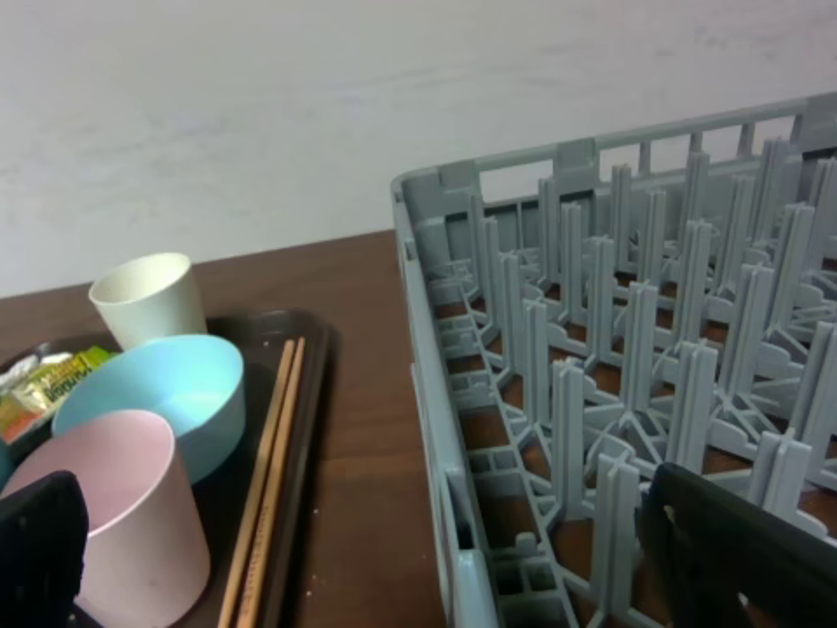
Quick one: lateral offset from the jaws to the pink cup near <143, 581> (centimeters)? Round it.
Left: 9 cm.
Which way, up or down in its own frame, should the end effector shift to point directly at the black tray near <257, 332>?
Down.
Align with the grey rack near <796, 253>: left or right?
Right.
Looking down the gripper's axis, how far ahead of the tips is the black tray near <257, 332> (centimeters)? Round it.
Roughly 35 cm.
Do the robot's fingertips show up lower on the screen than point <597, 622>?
No.
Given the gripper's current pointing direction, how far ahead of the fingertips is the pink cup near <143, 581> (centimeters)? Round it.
Roughly 9 cm.
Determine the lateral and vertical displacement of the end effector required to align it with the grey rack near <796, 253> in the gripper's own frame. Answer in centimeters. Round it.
Right: 24 cm, then down: 3 cm.
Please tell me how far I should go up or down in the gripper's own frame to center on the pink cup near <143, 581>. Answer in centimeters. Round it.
Down: 12 cm.
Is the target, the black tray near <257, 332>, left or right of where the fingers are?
Left.
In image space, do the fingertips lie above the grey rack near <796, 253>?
No.
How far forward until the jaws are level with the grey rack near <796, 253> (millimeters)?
Roughly 227 mm.
